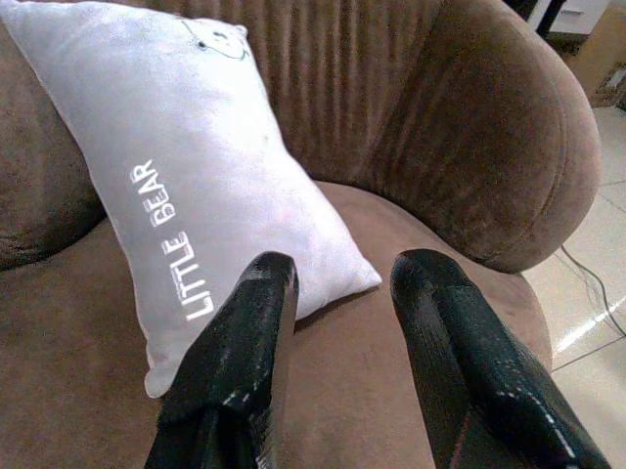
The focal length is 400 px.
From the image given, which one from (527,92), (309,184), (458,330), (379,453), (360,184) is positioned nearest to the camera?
(458,330)

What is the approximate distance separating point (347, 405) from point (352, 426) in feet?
0.06

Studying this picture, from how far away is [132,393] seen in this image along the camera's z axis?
0.37 m

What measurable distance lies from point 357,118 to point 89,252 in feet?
1.43

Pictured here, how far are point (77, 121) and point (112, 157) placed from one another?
61mm

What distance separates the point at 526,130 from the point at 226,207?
0.42 m

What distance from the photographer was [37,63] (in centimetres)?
40.1

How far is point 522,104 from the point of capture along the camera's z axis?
0.54m

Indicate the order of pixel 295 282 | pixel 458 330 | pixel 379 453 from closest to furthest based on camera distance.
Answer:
pixel 458 330 → pixel 295 282 → pixel 379 453

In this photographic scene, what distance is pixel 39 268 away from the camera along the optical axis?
468mm

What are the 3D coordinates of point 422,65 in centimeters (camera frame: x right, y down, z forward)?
(16.2, -25.8, 61.2)

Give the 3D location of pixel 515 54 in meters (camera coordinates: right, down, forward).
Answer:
(0.277, -0.251, 0.554)

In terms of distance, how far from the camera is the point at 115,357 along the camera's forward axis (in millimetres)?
394

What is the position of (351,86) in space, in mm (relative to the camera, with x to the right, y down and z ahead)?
(55, -233, 631)

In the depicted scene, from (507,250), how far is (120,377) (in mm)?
532

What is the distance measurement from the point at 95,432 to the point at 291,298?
364 mm

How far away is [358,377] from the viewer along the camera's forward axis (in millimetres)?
421

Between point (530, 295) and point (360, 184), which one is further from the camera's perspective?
point (360, 184)

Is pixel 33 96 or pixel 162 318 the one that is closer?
pixel 162 318

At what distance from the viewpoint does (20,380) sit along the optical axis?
37.8 cm

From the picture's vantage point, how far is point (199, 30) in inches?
17.88

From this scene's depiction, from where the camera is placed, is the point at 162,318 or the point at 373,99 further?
the point at 373,99

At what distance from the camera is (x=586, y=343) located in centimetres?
103.5
